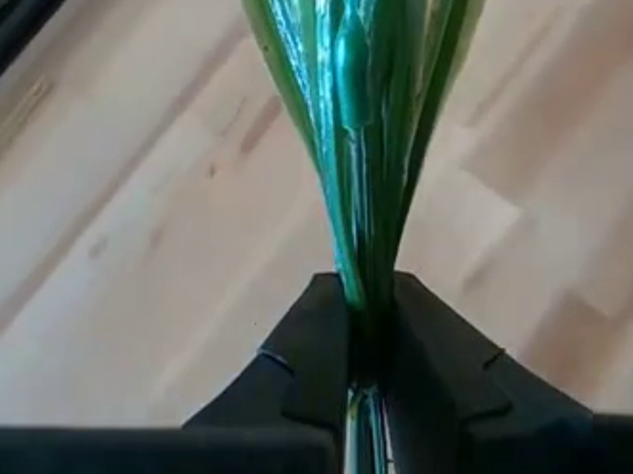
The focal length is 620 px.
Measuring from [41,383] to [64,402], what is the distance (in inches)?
0.64

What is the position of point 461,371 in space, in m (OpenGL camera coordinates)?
(0.016, -0.015, -0.071)

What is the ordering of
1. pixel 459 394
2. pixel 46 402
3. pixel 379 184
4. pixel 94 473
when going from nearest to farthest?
pixel 94 473
pixel 459 394
pixel 379 184
pixel 46 402

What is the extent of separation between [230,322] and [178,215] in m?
0.07

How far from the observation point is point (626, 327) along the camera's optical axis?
33.3 centimetres

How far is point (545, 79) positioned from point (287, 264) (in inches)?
7.01

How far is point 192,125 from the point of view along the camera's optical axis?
342 mm

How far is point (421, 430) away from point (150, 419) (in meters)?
0.28

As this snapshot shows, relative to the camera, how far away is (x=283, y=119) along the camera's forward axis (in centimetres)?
34.3

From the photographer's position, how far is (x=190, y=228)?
1.108 ft

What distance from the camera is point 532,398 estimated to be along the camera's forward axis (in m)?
0.07

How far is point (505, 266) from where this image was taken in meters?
0.34

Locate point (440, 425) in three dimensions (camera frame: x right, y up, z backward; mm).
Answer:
(13, -20, -66)

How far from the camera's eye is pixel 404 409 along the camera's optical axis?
7.9cm

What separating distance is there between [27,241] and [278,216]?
138 mm

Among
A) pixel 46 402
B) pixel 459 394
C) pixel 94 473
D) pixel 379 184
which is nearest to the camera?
pixel 94 473

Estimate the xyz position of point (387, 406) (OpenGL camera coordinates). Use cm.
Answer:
(1.0, -2.4, -8.9)

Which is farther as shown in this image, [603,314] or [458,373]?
[603,314]

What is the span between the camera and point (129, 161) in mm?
341

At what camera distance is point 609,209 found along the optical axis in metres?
0.34

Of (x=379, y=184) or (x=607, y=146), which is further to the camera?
(x=607, y=146)

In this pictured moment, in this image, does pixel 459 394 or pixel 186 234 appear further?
pixel 186 234

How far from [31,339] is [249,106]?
17.3 cm
